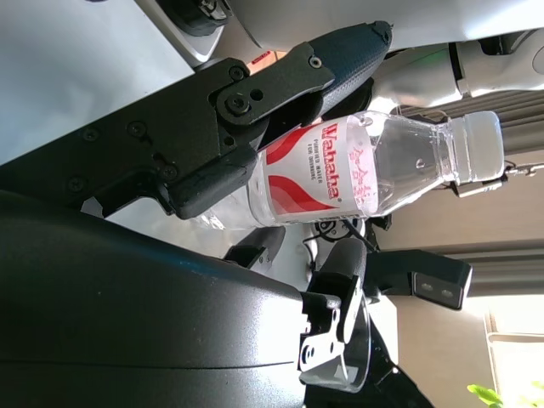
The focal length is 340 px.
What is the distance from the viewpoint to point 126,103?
178 mm

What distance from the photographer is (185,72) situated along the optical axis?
0.730 feet

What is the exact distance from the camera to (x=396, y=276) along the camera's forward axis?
0.301 metres
